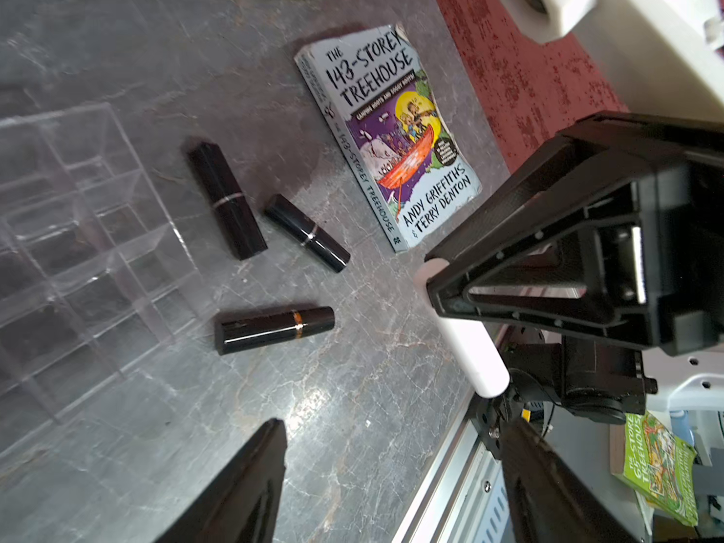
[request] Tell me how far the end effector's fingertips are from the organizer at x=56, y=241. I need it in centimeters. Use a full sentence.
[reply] The organizer at x=56, y=241 lies roughly 19.7 cm from the fingertips.
